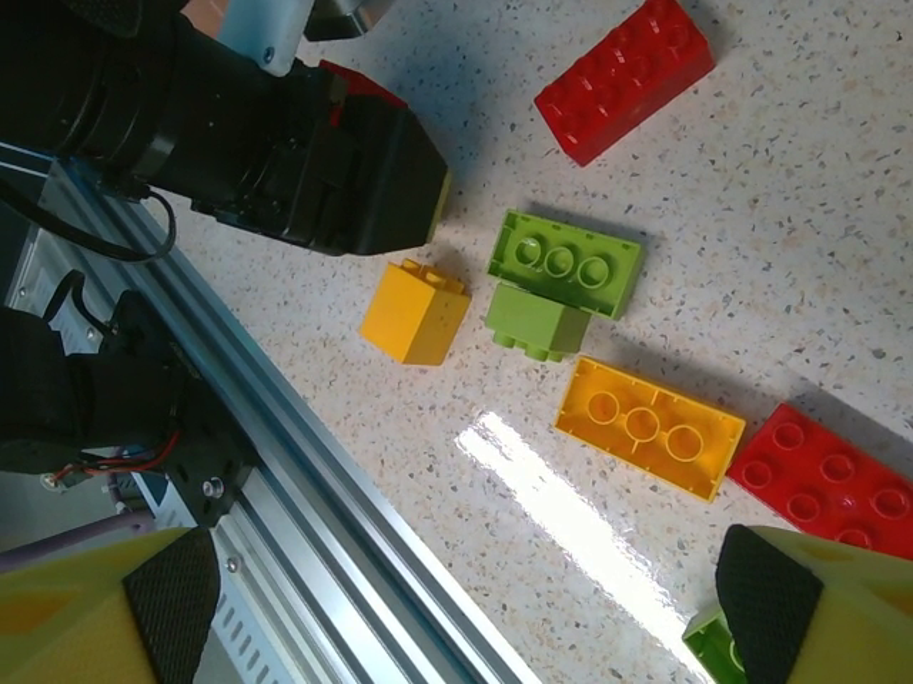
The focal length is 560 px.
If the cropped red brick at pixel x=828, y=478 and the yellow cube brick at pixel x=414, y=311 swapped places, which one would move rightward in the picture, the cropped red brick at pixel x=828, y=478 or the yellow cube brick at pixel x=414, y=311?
The yellow cube brick

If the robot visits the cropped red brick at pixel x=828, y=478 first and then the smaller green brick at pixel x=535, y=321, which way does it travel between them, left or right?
Left

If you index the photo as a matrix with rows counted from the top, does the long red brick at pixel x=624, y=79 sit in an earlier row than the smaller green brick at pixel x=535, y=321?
Yes

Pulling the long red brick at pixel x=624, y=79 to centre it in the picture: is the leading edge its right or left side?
Left

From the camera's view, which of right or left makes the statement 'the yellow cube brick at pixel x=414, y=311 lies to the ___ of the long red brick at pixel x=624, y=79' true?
Left

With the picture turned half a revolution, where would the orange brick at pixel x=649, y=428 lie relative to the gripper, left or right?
Left

